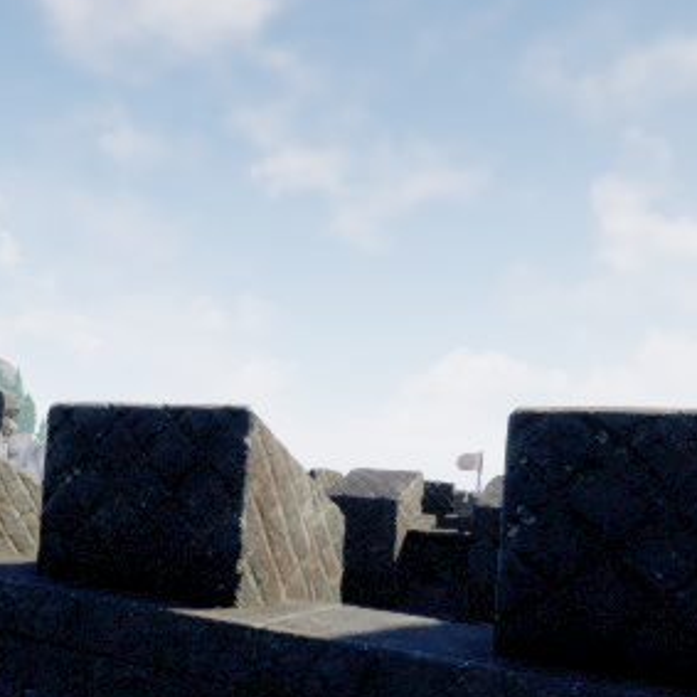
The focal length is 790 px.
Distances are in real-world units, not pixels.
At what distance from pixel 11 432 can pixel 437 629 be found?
2915 inches

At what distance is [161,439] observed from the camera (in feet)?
12.9

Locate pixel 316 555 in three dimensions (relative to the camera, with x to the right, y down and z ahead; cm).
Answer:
(-19, 119, 437)

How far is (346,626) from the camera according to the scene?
340cm

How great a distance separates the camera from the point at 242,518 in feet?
12.1

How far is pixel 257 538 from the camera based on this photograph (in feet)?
12.4

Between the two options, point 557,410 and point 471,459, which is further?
point 471,459

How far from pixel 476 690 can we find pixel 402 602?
10.7 metres

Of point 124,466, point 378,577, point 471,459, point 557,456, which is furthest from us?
point 471,459

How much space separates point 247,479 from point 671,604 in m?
1.85

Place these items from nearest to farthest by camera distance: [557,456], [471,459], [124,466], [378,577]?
[557,456] → [124,466] → [378,577] → [471,459]

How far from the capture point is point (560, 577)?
3.06m

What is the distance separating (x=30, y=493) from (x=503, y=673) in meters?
4.05

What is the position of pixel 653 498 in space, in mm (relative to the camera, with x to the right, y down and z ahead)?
(1087, 571, 2999)

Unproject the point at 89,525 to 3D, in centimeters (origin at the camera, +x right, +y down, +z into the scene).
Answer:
(-139, 96, 401)

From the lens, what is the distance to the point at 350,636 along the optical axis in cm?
318

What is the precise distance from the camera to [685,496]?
2.96 metres

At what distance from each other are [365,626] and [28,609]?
175cm

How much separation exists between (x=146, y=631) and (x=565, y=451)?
1986mm

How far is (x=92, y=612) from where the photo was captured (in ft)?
11.7

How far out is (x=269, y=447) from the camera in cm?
391

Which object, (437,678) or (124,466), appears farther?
(124,466)
